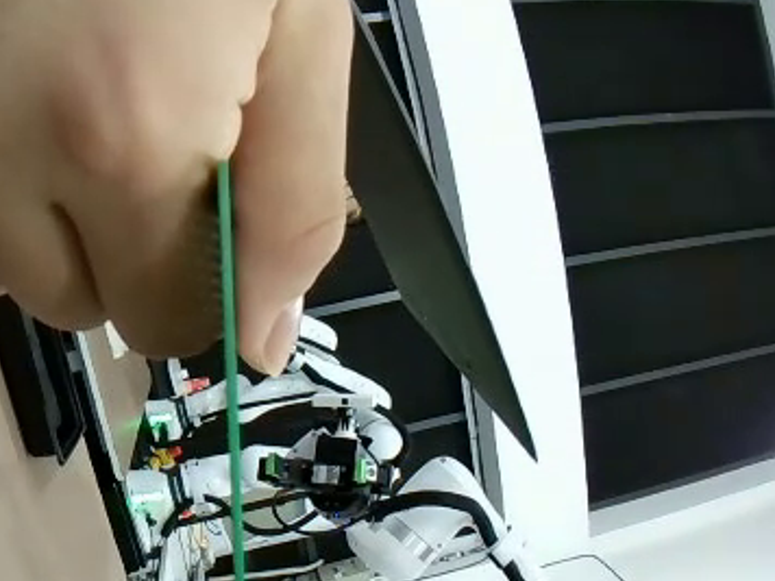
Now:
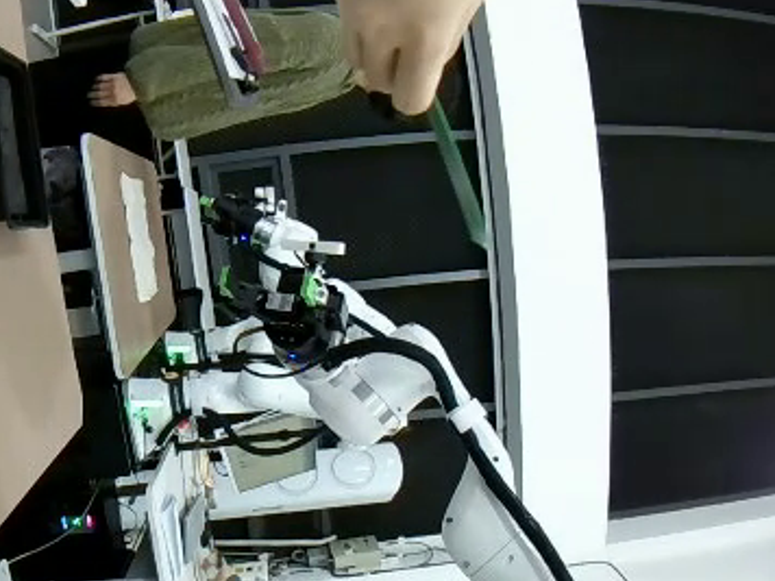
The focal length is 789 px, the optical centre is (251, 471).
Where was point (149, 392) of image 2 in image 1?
[148, 486]
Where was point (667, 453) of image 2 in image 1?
[640, 439]
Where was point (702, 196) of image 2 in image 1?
[650, 183]
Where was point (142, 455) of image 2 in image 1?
[149, 548]
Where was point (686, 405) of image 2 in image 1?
[654, 391]
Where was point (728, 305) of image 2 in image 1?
[685, 288]
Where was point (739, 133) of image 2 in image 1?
[681, 116]
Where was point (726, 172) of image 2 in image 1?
[672, 157]
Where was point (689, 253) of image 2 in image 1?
[642, 241]
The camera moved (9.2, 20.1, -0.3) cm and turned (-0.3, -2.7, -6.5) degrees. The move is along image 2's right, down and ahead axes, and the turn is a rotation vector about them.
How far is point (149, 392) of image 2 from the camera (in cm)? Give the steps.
Match in image 1: (148, 486)
Lens distortion: small
Corrected for the turn = (148, 486) rotated by (0.3, 2.7, 6.5) degrees = (185, 472)
Parallax in y = 472 - 392 = 80 px
Pixels from centre = 472 - 471 = 1 px
Depth = (focal length * move down - pixels from centre * move ahead) / parallax = (789 * 20.1 - 1 * (-0.3)) / 80 = (15858.9 - (-0.3)) / 80 = 15859.2 / 80 = 198.2 cm
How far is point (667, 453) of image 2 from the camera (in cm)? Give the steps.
Match in image 1: (640, 439)
Lens distortion: too large to triangulate
Depth: about 501.8 cm
